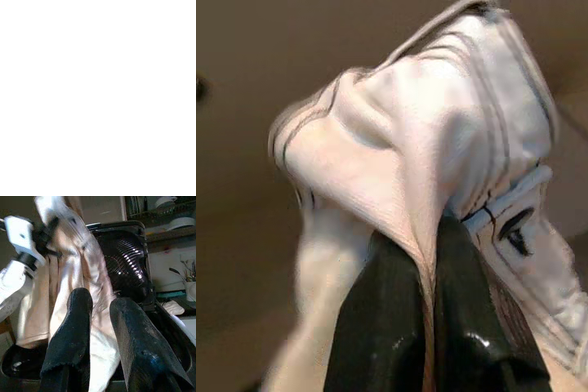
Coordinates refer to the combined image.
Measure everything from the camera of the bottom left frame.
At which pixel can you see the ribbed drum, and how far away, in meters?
(123, 249), 0.730 meters

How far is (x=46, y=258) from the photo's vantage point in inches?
14.12

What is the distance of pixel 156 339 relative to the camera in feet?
0.208

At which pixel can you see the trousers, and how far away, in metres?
(70, 277), 0.378 metres

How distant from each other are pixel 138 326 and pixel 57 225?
31.3 centimetres

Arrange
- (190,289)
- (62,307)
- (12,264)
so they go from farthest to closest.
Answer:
(190,289)
(62,307)
(12,264)

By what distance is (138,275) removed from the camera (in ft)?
2.284

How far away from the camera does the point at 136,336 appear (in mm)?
65

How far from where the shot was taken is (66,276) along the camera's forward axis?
14.88 inches

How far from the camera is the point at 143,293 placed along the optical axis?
687mm

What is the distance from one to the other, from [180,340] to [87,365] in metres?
0.473

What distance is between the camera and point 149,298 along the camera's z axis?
0.687 metres

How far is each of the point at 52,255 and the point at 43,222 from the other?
0.237ft

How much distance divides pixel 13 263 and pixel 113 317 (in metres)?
0.273

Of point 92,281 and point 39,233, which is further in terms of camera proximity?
point 92,281

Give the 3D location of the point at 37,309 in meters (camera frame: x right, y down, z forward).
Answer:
(-0.145, 0.038, 0.388)

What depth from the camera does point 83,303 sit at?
0.087 meters

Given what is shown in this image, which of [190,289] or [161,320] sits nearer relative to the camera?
[161,320]

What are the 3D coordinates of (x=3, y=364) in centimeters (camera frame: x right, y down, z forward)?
(-24.0, 17.8, 40.8)
